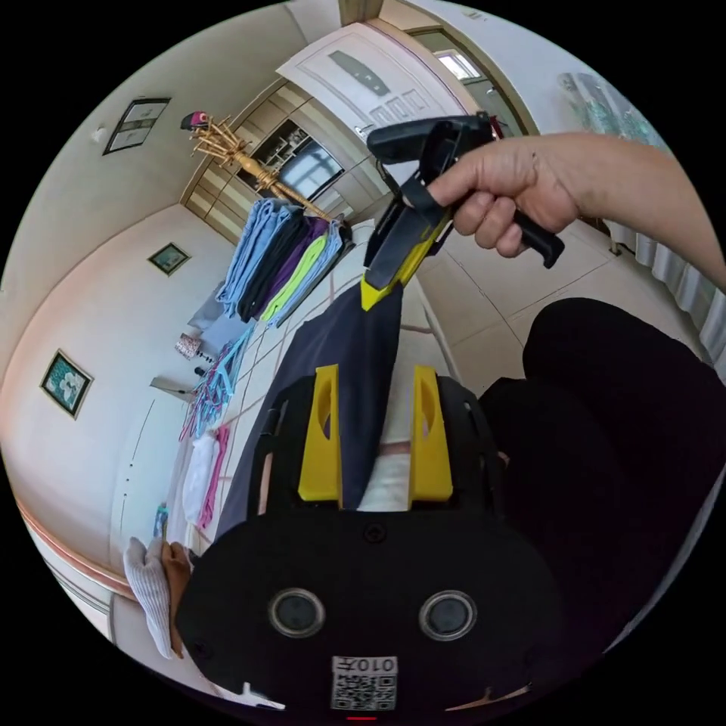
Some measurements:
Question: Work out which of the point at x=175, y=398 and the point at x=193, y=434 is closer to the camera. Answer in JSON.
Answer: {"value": "point at x=193, y=434"}

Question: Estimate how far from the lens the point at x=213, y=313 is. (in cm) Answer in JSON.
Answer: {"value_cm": 264.6}

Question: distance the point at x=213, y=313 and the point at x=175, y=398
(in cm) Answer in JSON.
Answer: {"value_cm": 137.0}

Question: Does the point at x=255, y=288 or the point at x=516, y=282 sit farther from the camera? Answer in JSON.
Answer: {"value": "point at x=516, y=282"}

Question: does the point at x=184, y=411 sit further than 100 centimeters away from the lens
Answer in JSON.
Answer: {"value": true}

